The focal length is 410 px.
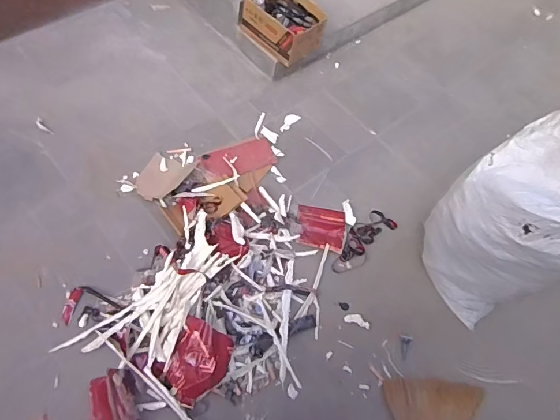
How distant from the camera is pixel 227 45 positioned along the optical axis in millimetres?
2410

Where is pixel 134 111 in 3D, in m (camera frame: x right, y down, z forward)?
(-0.733, -0.492, 2.013)

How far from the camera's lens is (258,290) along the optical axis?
1.583 metres

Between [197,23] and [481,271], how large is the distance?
196.9 cm

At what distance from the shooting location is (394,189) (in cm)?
198.1

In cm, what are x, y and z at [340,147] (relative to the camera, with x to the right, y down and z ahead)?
(29.3, -30.6, 208.7)

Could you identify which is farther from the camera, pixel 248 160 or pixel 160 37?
pixel 160 37

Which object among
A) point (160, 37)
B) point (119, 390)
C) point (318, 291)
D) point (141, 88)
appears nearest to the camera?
point (119, 390)

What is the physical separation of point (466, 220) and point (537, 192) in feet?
0.750

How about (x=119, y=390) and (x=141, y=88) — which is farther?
(x=141, y=88)

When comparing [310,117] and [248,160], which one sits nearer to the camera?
[248,160]

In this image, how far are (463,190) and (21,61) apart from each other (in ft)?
6.823

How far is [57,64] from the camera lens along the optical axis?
2023 millimetres

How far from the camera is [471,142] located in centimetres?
204.6

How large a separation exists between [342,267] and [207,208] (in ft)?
2.054

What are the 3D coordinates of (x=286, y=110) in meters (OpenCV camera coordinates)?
(0.024, -0.513, 2.165)

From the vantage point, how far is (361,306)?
1.703 meters

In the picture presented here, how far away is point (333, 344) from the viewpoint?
1.604 metres

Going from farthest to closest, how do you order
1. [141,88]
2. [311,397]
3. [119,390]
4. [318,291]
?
1. [141,88]
2. [318,291]
3. [311,397]
4. [119,390]

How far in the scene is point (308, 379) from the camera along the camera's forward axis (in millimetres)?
1513

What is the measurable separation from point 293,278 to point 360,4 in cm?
173.6

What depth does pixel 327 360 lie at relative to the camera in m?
1.566

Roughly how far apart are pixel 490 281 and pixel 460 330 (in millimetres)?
255
